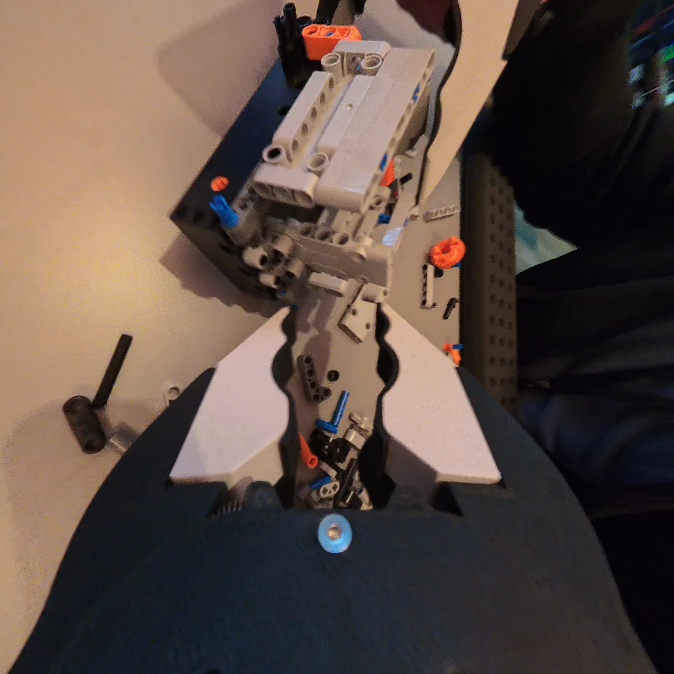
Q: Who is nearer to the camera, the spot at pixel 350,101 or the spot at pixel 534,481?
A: the spot at pixel 534,481
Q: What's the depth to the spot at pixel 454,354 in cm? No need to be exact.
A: 27 cm
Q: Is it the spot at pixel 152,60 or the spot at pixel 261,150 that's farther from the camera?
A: the spot at pixel 152,60
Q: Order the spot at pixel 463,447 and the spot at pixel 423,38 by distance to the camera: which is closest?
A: the spot at pixel 463,447
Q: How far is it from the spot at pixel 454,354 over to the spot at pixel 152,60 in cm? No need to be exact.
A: 28 cm
